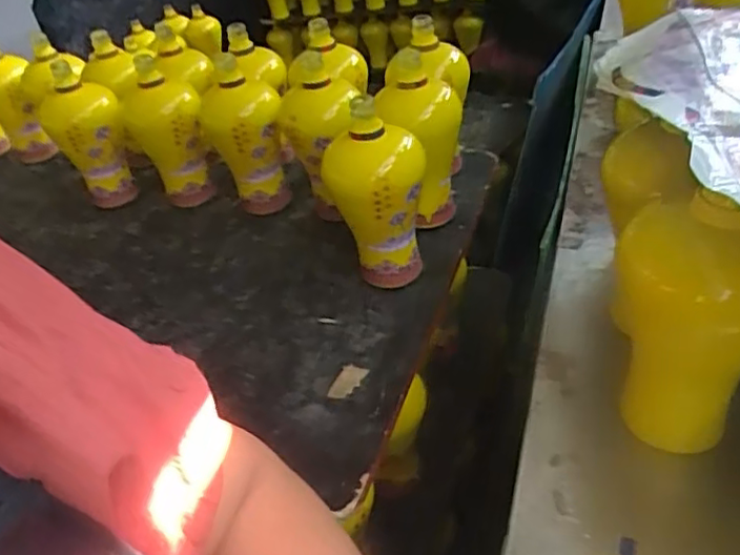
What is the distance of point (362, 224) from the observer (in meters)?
0.673

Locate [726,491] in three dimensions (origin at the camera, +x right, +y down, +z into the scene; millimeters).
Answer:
(229, 137, 432)

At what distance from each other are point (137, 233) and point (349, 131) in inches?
16.04

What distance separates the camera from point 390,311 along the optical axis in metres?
0.717

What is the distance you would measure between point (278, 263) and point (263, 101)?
7.46 inches

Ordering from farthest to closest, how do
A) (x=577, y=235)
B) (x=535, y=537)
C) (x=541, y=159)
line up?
(x=541, y=159)
(x=577, y=235)
(x=535, y=537)

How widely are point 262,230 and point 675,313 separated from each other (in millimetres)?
564

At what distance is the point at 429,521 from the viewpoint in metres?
0.778

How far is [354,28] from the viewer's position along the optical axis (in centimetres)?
181.9

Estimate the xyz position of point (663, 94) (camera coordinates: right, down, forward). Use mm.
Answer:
(183, -115, 421)

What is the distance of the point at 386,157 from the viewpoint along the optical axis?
64.1cm

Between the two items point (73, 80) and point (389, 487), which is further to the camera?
point (73, 80)

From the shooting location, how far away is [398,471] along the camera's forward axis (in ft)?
2.493

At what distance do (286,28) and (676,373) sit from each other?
165.3 cm

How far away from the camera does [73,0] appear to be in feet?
5.822

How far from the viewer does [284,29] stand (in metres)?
1.830

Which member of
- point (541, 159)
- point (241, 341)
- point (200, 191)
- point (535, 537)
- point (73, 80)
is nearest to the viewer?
point (535, 537)

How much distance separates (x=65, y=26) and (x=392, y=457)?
160.6 centimetres

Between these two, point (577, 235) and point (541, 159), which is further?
point (541, 159)

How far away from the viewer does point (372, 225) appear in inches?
26.48

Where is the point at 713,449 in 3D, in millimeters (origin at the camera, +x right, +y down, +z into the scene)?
(230, 115, 453)

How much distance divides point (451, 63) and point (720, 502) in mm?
526

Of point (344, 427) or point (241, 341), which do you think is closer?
point (344, 427)
